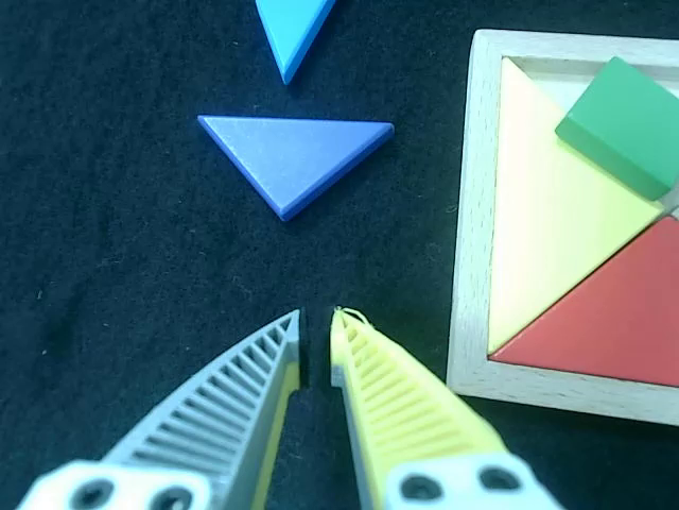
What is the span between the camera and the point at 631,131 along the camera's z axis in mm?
145

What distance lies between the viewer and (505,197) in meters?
0.150

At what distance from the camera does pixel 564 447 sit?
0.135m

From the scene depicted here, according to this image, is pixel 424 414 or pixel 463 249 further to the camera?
pixel 463 249

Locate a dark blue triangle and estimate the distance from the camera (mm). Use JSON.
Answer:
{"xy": [292, 159], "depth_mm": 154}

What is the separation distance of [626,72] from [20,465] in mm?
222

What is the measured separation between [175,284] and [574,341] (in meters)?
0.122

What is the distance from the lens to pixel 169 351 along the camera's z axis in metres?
0.151

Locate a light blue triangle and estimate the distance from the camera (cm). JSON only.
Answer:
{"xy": [294, 27], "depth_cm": 16.9}

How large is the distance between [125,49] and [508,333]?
0.545ft

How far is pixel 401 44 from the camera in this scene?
17.0 centimetres

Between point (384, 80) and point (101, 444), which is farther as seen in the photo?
point (384, 80)

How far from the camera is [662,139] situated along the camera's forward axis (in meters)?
0.144

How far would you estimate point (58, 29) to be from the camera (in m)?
0.186

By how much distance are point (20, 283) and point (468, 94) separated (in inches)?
6.39

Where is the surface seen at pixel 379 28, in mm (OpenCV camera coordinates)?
(18, -79, 173)

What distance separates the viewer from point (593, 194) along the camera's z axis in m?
0.148

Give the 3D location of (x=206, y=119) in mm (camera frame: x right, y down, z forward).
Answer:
(-41, -43, 162)

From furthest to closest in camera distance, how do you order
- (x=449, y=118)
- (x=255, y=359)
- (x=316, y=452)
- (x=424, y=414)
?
1. (x=449, y=118)
2. (x=316, y=452)
3. (x=255, y=359)
4. (x=424, y=414)
